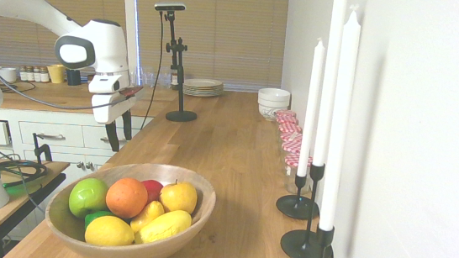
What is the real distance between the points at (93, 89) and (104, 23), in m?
0.169
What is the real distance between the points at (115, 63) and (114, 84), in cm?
6.0
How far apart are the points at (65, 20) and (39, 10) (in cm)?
6.4
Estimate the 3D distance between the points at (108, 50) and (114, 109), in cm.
15.5
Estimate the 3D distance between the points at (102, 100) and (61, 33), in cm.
27.8
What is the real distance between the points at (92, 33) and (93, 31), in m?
0.005
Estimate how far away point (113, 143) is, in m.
0.916
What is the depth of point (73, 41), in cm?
82.3
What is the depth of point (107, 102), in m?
0.829
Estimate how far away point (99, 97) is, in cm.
83.1
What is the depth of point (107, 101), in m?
0.829
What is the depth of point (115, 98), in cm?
88.8
